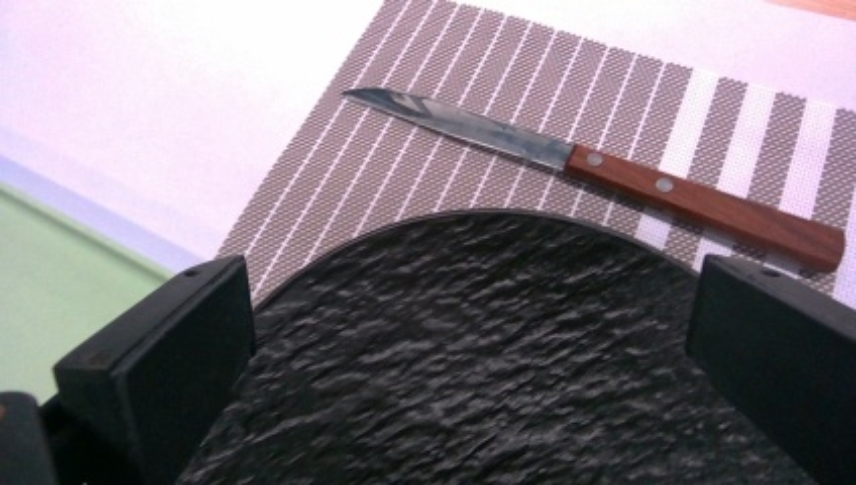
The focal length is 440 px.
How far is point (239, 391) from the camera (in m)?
0.14
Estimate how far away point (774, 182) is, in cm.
17.0
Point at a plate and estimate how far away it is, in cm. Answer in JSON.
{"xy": [475, 354], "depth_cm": 14.4}
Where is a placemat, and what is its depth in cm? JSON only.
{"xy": [334, 172], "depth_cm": 19.3}
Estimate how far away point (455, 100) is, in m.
0.20
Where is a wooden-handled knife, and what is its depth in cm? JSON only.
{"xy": [606, 172], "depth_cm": 16.8}
